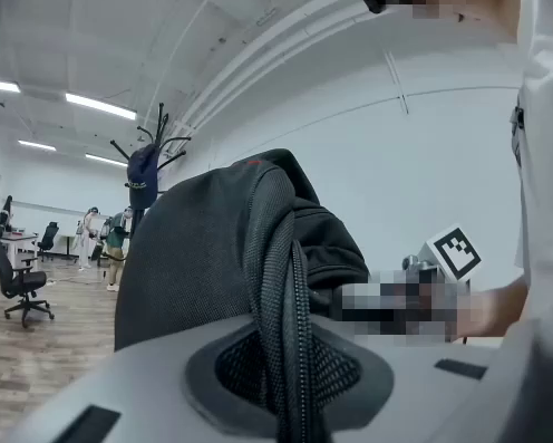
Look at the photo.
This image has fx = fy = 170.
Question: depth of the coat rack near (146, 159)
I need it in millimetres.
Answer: Around 557 millimetres.

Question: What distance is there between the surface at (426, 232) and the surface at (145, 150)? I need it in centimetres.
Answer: Around 135.2 centimetres.

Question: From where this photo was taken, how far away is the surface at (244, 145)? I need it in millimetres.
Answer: Around 1897 millimetres.

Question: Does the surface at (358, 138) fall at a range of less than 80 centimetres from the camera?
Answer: Nope.

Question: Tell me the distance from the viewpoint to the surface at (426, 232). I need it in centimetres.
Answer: Around 70.0 centimetres.

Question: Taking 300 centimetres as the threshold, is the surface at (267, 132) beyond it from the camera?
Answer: Nope.

